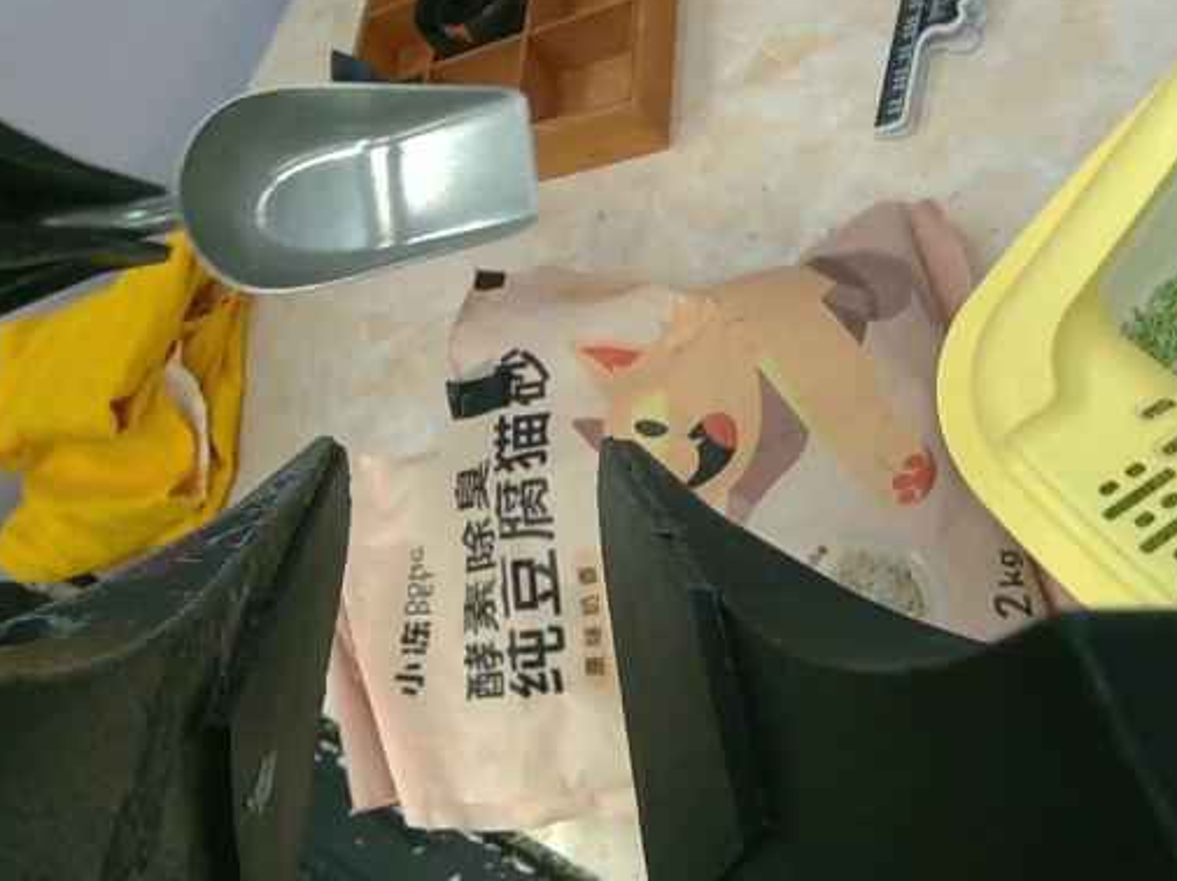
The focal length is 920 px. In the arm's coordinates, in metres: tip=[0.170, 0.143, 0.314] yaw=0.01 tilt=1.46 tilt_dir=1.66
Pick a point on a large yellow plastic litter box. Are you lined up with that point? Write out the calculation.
Large yellow plastic litter box: at (1063, 392)
Going straight down, the gripper lands at: (898, 718)
Gap right in the image ≈ 0.091 m
Gap up in the image ≈ 0.078 m
Image right, in the arm's axes = (cos(yaw), sin(yaw)) = (cos(0.01), sin(0.01)) = (1.000, 0.010)
Image up, in the arm's axes = (-sin(yaw), cos(yaw)) = (-0.010, 1.000)
Move = gap right * image right + gap up * image up = 0.091 * (1.000, 0.010) + 0.078 * (-0.010, 1.000) = (0.090, 0.079) m
Target = tip + move = (0.170, 0.143) + (0.090, 0.079) = (0.260, 0.222) m
Length of the move = sqrt(0.090^2 + 0.079^2) = 0.120 m
Lined up (within 0.02 m)? 0.120 >= 0.02, so no
